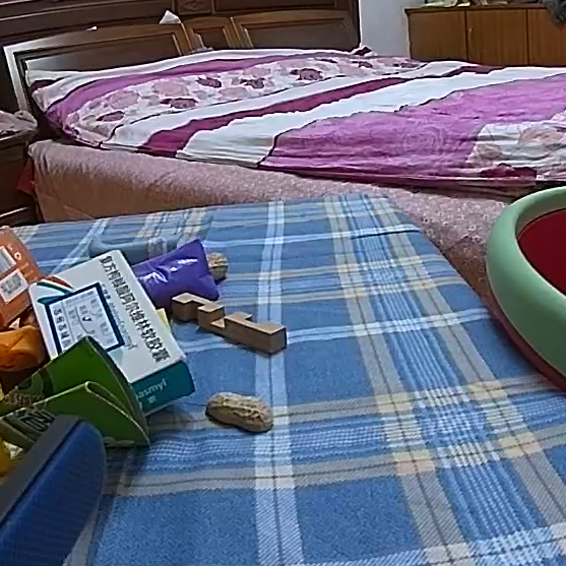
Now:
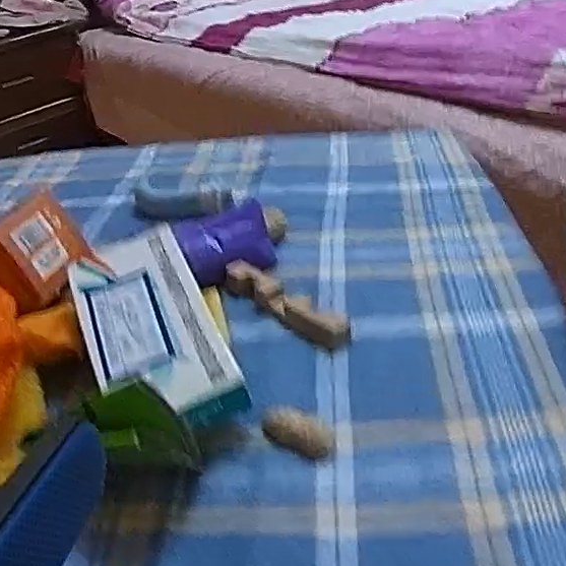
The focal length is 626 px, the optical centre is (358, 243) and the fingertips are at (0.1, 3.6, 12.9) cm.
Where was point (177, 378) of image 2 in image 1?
[126, 358]
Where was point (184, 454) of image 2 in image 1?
[133, 425]
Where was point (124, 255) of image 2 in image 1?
[79, 273]
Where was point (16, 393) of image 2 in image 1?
out of view
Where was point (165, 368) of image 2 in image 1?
[115, 351]
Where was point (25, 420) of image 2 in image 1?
out of view
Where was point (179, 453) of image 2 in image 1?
[129, 424]
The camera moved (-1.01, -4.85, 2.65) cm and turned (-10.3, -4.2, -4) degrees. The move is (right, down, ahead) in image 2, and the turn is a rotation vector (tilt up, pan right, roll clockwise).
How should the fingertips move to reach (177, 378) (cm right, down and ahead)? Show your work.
In image 1: (126, 358)
Lens distortion: large, but it has little effect on this depth
Without the rotation = (126, 358) rotated by (10.3, 4.2, 4) degrees = (177, 229)
Parallax in y = 229 − 378 = -149 px
Pixels from centre = 229 − 243 = -14 px
Depth = (focal length × move down − pixels from centre × move ahead) / parallax = (626 × (-4.85) − (-14) × 2.65) / (-149) = (-3036.1 − (-37.1)) / (-149) = -2999 / (-149) = 20.1 cm
Right of the camera ≈ -6.1 cm
Down from the camera ≈ 4.6 cm
Offset = (right, down, depth) − fingertips = (-6.1, 4.6, 20.1) − (0.1, 3.6, 12.9) = (-6.2, 1.0, 7.2) cm
Between the fingers? no
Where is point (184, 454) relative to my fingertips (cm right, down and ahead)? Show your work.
In image 1: (133, 425)
Lens distortion: large, but it has little effect on this depth
Without the rotation = (133, 425) rotated by (10.3, 4.2, 4) degrees = (182, 292)
Parallax in y = 292 − 454 = -162 px
Pixels from centre = 292 − 243 = 49 px
Depth = (focal length × move down − pixels from centre × move ahead) / parallax = (626 × (-4.85) − 49 × 2.65) / (-162) = (-3036.1 − 129.85) / (-162) = -3165.95 / (-162) = 19.5 cm
Right of the camera ≈ -5.9 cm
Down from the camera ≈ 7.1 cm
Offset = (right, down, depth) − fingertips = (-5.9, 7.1, 19.5) − (0.1, 3.6, 12.9) = (-6.0, 3.5, 6.6) cm
Between the fingers? no
